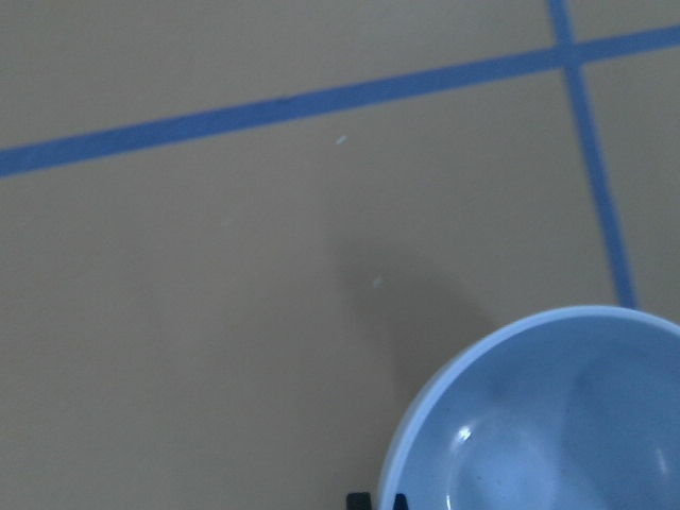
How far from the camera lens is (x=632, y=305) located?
24.5 centimetres

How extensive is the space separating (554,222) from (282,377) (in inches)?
5.78

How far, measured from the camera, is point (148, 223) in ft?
0.667

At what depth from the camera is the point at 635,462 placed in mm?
190

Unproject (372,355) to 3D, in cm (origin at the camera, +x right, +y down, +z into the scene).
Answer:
(1.4, 4.4, 21.9)

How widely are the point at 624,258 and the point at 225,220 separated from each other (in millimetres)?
193

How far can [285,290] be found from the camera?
0.213 m

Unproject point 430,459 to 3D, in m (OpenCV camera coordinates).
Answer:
(0.035, 0.078, 0.189)

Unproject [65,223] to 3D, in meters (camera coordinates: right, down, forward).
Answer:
(-0.110, -0.013, 0.198)

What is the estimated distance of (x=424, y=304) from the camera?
22.4cm

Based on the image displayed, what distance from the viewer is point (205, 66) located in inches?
8.23

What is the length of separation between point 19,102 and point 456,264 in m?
0.195

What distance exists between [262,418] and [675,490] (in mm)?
163

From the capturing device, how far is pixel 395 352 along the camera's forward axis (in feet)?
0.727

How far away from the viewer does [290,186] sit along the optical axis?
0.704ft

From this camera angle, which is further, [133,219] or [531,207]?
[531,207]

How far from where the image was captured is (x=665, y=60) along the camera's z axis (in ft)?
0.827

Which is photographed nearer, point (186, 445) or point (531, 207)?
point (186, 445)

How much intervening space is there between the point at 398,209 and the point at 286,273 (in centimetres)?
5.8

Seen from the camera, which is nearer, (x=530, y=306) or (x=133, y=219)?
(x=133, y=219)

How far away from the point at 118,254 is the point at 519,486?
18.6cm
